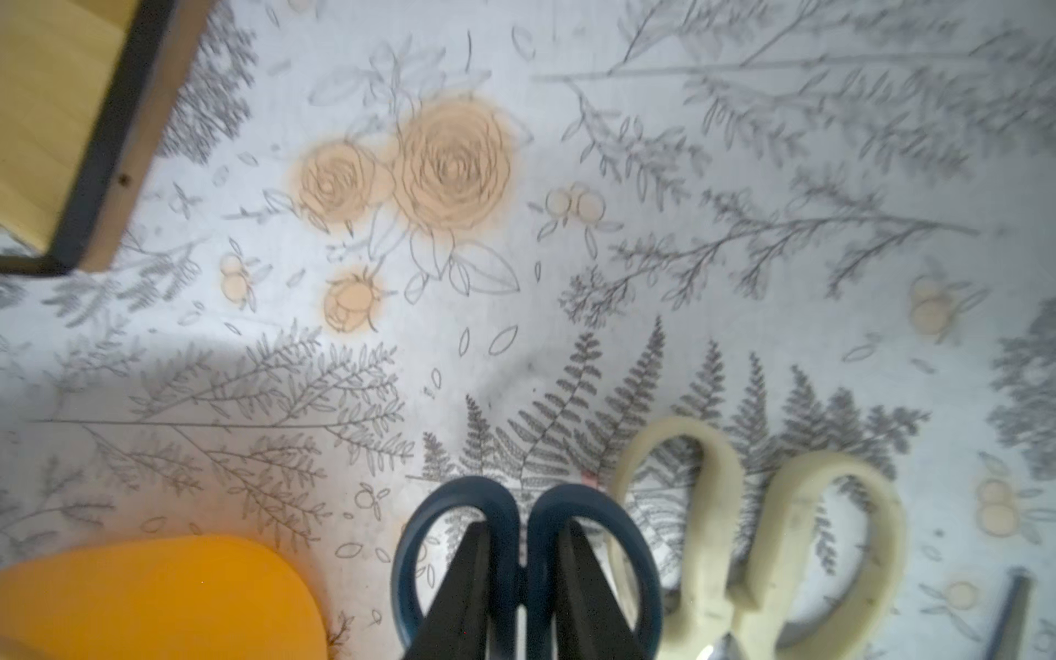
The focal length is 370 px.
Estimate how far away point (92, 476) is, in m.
0.143
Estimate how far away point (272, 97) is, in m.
0.129
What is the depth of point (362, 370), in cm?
12.9
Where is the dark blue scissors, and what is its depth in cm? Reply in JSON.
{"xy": [504, 585], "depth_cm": 8.3}
